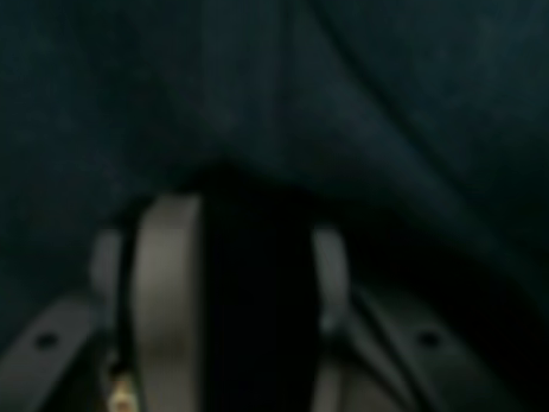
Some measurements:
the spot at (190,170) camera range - 11.1 cm
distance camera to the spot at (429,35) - 9.7 cm
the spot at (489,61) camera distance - 9.4 cm
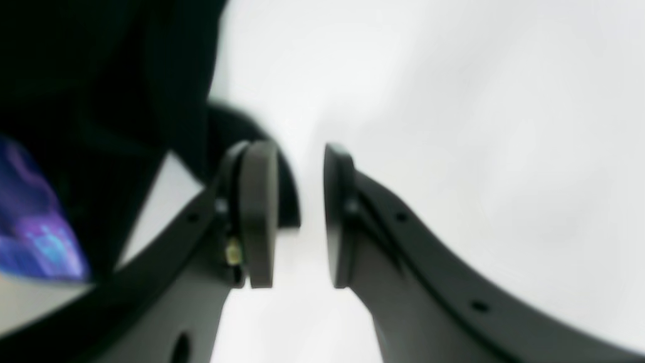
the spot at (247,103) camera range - 20.7 cm
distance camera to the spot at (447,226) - 20.0 cm
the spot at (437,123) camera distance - 20.9 cm
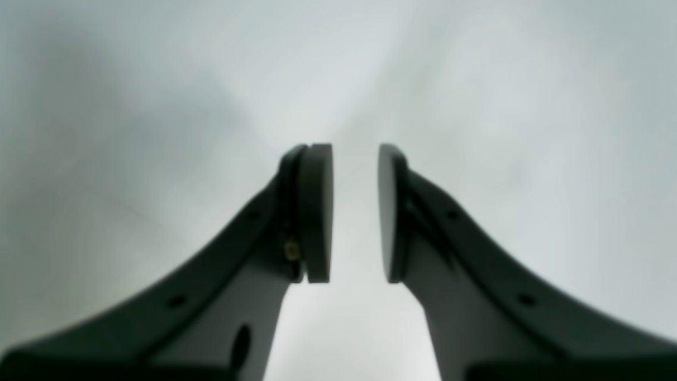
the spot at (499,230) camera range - 27.8 cm
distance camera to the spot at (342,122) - 26.8 cm
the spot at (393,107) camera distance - 27.7 cm
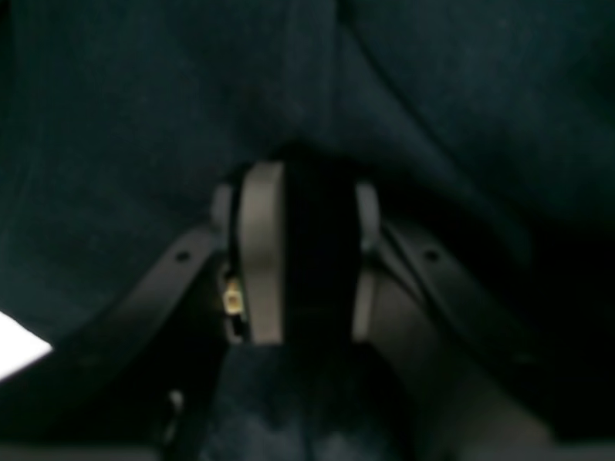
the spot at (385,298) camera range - 9.1 cm
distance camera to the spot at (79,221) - 13.9 cm
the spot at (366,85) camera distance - 9.8 cm
